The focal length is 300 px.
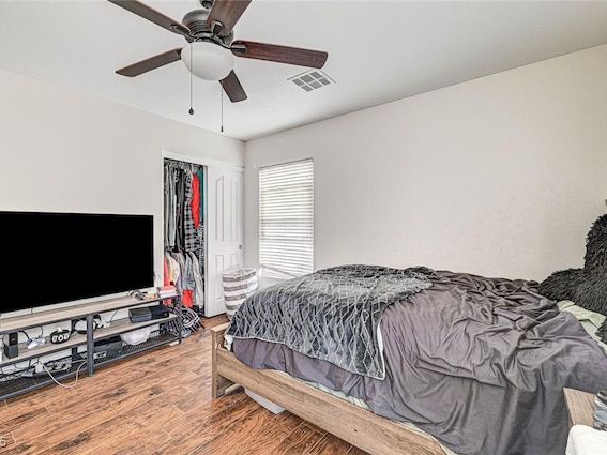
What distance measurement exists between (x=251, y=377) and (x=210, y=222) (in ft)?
8.61

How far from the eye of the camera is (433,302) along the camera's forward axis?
1.83 m

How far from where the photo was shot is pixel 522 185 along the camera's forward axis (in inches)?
106

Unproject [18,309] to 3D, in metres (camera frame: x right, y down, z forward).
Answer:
(-2.25, 0.65, 2.25)

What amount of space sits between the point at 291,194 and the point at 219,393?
267cm

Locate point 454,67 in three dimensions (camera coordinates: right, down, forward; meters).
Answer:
(1.29, -1.37, 2.64)

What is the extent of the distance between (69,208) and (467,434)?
11.3ft

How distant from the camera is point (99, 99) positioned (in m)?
2.97

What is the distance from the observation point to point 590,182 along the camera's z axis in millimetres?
2455

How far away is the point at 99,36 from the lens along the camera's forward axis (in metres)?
2.03

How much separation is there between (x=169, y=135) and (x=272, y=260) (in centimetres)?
218

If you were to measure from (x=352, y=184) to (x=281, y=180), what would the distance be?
1.17m

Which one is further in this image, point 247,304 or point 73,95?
point 73,95

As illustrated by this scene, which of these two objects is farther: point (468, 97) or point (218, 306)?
point (218, 306)

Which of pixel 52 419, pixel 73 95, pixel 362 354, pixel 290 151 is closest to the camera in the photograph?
pixel 362 354

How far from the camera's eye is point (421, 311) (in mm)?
1684

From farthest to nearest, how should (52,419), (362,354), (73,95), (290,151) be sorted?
1. (290,151)
2. (73,95)
3. (52,419)
4. (362,354)

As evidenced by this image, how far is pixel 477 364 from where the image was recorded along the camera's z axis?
4.25ft

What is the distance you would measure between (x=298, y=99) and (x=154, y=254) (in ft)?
7.85

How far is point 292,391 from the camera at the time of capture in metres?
1.79

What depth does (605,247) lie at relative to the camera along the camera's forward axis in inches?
68.4

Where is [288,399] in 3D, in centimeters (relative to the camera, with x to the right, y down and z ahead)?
(-9, 104, 180)

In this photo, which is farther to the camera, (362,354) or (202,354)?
(202,354)
